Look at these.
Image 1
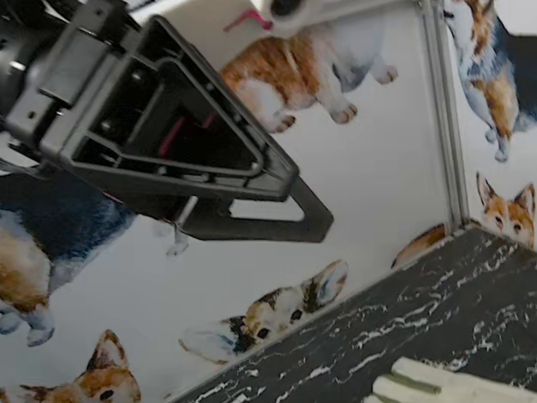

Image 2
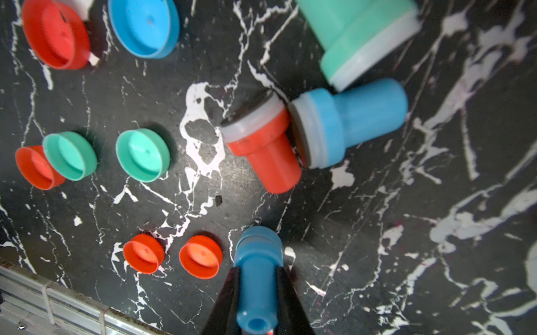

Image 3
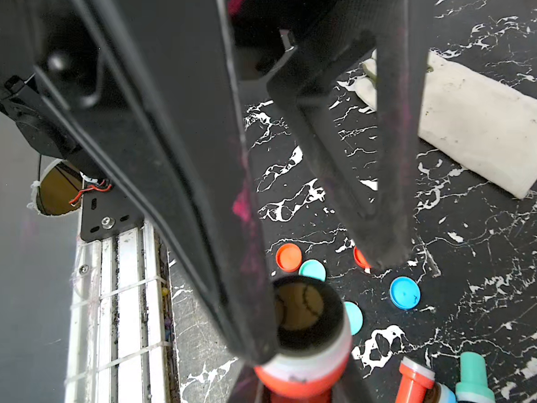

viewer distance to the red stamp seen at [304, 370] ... 7 cm
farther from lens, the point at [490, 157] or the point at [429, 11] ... The point at [490, 157]
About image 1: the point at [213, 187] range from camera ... 21 cm
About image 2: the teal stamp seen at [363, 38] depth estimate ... 5 cm
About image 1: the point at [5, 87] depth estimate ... 26 cm
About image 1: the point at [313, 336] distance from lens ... 77 cm
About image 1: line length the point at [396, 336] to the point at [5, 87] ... 57 cm
